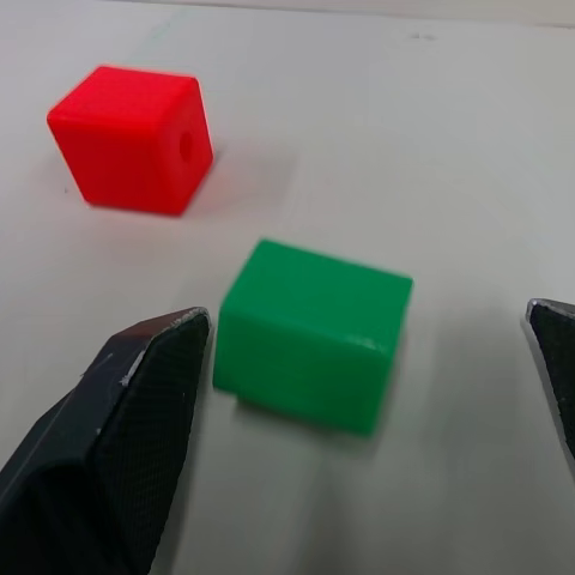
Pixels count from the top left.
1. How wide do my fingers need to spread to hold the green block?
1.2 in
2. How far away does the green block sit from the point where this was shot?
3.1 in
